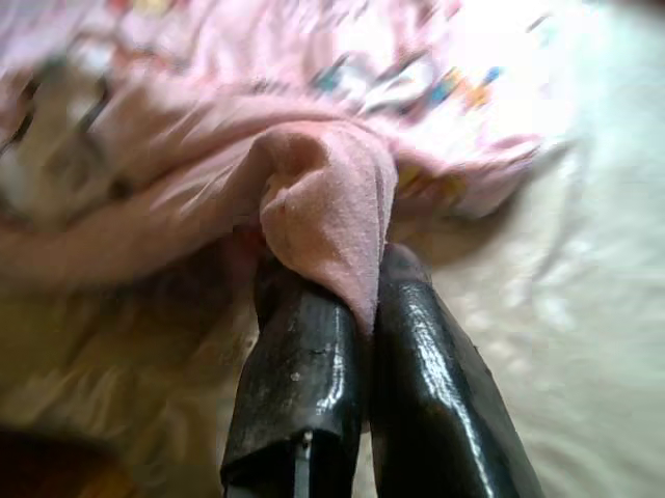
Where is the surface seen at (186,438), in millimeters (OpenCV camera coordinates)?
(-112, 157, 336)

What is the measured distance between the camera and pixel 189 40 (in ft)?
1.871

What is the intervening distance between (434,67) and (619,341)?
39.6cm

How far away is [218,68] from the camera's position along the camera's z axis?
54.4 centimetres

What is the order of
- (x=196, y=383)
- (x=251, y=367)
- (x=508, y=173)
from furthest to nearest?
(x=508, y=173)
(x=196, y=383)
(x=251, y=367)

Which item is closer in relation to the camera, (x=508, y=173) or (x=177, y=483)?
(x=177, y=483)

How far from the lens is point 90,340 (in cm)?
35.8

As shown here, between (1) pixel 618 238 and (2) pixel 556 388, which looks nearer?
(2) pixel 556 388

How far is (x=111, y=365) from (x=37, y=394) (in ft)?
0.216

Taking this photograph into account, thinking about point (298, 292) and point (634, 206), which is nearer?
point (298, 292)

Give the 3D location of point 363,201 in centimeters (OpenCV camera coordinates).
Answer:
(0.6, -0.7, 6.9)

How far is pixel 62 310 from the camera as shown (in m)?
0.363

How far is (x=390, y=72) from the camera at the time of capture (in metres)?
0.558

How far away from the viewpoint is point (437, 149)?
48.9 cm

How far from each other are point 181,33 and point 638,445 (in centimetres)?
69.7

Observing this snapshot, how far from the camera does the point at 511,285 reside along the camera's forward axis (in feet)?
1.429

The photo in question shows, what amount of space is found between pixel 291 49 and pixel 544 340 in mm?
494

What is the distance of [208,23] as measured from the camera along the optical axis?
1.964 ft

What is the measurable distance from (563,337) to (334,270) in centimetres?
42.6

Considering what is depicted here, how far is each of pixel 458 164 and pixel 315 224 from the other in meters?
0.391

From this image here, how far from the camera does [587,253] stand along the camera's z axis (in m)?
0.474

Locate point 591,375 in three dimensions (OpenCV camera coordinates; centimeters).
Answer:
(25.1, 12.4, 38.8)

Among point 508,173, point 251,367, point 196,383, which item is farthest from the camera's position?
point 508,173
